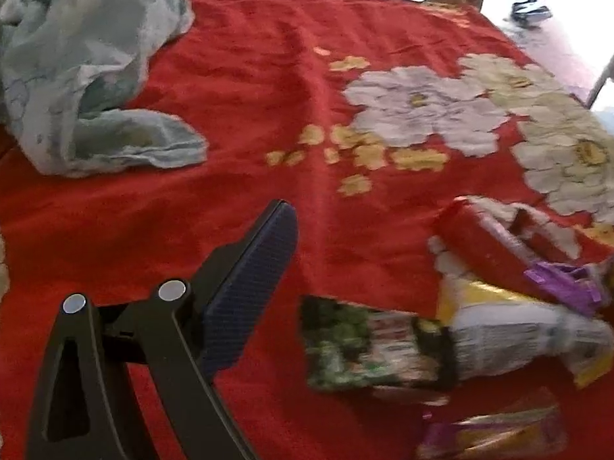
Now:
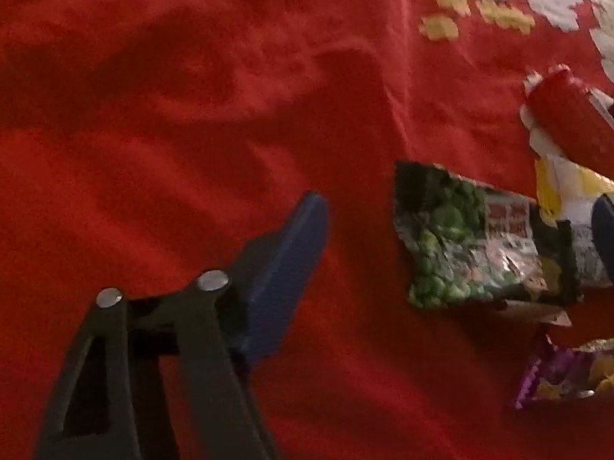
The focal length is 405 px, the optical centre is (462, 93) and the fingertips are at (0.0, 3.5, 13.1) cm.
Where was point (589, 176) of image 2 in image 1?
[475, 288]
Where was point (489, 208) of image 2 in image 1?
[374, 323]
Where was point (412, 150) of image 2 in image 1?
[320, 287]
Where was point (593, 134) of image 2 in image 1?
[487, 251]
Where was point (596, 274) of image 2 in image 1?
[479, 364]
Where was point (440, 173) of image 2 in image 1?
[331, 302]
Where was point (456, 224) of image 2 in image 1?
[349, 335]
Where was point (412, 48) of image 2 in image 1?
[331, 207]
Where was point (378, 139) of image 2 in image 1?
[294, 281]
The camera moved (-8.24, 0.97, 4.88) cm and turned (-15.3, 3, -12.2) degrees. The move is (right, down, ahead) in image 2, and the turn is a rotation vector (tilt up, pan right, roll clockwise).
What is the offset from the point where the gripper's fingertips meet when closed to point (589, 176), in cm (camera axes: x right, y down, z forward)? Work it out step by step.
In image 1: (475, 288)
Lens distortion: large, but it has little effect on this depth
Corrected for the turn = (475, 288) rotated by (15.3, -3, 12.2) degrees = (426, 165)
Disparity in x = 426 − 589 = -163 px
Pixels from centre = 426 − 462 = -36 px
Depth = (focal length × move right − pixels from centre × move ahead) ÷ disparity = (405 × (-8.24) − (-36) × 4.88) ÷ (-163) = (-3337.2 − (-175.68)) ÷ (-163) = -3161.52 ÷ (-163) = 19.4 cm
Right of the camera ≈ 6.4 cm
Down from the camera ≈ 4.2 cm
Offset = (right, down, depth) − fingertips = (6.4, 4.2, 19.4) − (0.0, 3.5, 13.1) = (6.4, 0.7, 6.3) cm
Between the fingers? no
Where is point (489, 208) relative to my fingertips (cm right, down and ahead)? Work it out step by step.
In image 1: (374, 323)
Lens distortion: too large to triangulate
Estimated depth ≈ 14.6 cm
Right of the camera ≈ 1.0 cm
Down from the camera ≈ 4.3 cm
Offset = (right, down, depth) − fingertips = (1.0, 4.3, 14.6) − (0.0, 3.5, 13.1) = (1.0, 0.8, 1.5) cm
Between the fingers? maybe
